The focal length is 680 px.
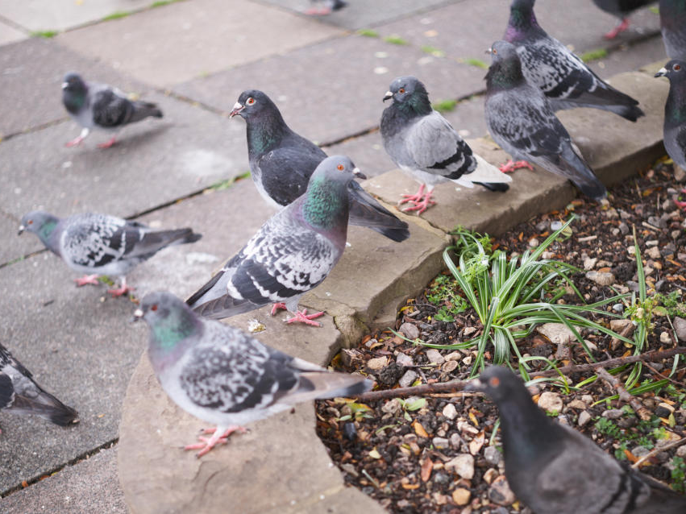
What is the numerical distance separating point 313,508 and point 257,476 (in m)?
0.27

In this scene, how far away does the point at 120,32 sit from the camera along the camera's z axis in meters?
8.38

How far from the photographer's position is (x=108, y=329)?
4.38 meters

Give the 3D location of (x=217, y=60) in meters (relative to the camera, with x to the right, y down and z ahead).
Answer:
(-1.37, -2.15, 7.48)

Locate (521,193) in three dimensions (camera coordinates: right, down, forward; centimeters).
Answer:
(109, -38, 413)

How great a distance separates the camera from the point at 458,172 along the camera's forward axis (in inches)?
154

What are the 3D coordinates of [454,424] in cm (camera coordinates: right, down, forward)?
(47, 71, 288)

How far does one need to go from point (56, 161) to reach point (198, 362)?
4.39m

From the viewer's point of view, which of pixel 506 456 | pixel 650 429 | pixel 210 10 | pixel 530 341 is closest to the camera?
pixel 506 456

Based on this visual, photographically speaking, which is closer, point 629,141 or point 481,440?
point 481,440

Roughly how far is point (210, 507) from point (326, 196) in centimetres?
149

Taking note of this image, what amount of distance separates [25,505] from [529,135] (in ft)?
11.1

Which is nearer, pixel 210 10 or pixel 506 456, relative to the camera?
pixel 506 456

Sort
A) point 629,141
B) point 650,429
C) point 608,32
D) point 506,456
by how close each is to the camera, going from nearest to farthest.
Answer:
point 506,456
point 650,429
point 629,141
point 608,32

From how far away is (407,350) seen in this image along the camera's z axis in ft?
10.8

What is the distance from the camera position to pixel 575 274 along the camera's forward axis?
3.67 m

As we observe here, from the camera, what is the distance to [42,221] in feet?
15.4

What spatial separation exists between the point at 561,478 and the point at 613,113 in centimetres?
342

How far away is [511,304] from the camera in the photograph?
322 centimetres

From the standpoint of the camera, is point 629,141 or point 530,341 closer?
point 530,341

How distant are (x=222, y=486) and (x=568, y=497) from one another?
3.89ft

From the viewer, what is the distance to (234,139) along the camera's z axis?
6151 mm

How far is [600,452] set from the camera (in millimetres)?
2292
